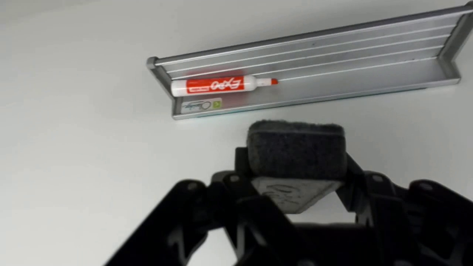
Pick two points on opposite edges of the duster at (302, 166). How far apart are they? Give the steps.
Real size ≈ 4.6 cm
Edges: (249, 166), (346, 166)
Apparent size = 346 − 249 = 97 px
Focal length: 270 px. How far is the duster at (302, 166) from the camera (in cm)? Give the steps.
Distance = focal length × real size ÷ apparent size = 270 × 4.6 ÷ 97 = 12.8 cm
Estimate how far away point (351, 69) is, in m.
0.294
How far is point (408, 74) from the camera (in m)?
0.280
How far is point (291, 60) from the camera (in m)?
0.281
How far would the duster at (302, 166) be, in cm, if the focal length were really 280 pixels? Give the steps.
Distance = focal length × real size ÷ apparent size = 280 × 4.6 ÷ 97 = 13.3 cm
